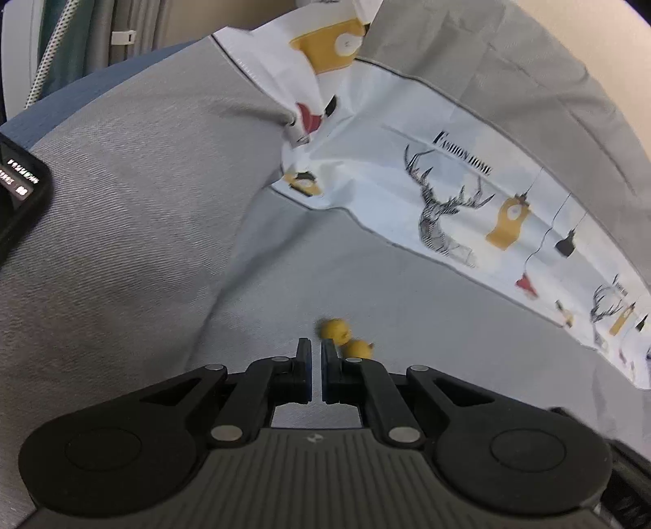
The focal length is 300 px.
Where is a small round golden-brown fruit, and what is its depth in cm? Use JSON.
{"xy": [335, 329], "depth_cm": 28.7}
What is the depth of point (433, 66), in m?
0.363
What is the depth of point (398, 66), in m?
0.373
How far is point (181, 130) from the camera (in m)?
0.160
